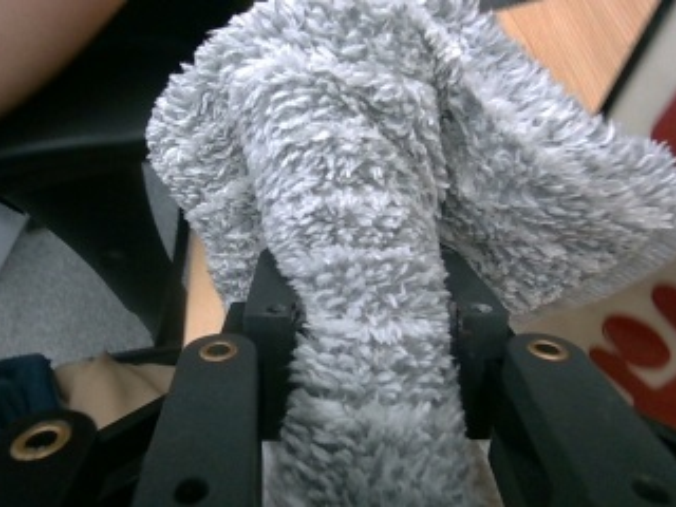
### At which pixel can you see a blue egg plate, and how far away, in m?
Not in frame.

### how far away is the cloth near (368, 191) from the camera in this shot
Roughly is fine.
Approximately 0.08 m.

